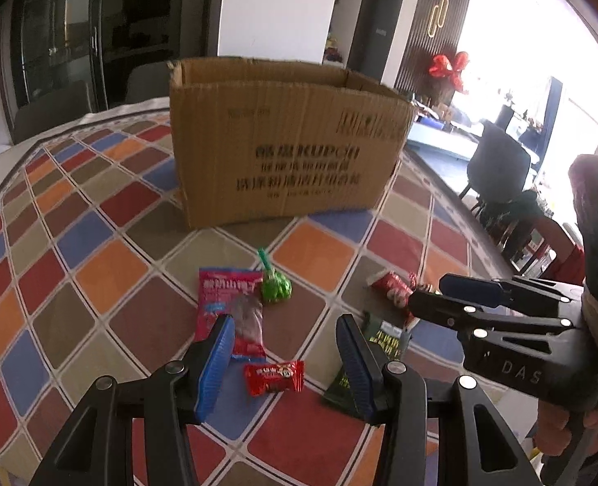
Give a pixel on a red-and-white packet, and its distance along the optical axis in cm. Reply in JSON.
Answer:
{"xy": [394, 290], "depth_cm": 21.9}

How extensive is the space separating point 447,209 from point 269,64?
0.350 m

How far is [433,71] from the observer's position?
6.124ft

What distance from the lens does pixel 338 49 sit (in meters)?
2.877

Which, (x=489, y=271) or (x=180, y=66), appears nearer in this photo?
(x=180, y=66)

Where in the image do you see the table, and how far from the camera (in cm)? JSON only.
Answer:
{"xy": [96, 272], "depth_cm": 19.1}

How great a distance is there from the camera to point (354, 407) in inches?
6.07

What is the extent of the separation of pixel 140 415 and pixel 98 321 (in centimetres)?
16.5

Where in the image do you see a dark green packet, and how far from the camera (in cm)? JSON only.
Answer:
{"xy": [386, 339], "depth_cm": 19.0}

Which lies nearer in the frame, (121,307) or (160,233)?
(121,307)

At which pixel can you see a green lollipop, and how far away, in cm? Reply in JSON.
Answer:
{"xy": [274, 286], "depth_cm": 19.6}

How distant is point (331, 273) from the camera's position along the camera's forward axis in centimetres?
24.2

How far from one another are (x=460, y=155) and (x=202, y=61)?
3.205m

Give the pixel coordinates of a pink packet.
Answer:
(232, 309)

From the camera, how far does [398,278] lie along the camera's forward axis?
0.230 m

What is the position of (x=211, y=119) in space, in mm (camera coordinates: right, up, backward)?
(-63, 92, -164)

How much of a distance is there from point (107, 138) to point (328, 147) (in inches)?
18.26

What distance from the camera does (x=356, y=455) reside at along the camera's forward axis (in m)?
0.130

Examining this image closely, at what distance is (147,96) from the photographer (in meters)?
0.539

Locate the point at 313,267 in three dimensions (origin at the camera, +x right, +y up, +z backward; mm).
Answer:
(14, -24, -244)

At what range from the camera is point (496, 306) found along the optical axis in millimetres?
135

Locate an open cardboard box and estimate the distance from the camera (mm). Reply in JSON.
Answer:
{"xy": [283, 140], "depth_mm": 200}

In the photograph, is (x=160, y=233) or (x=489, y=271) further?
(x=489, y=271)
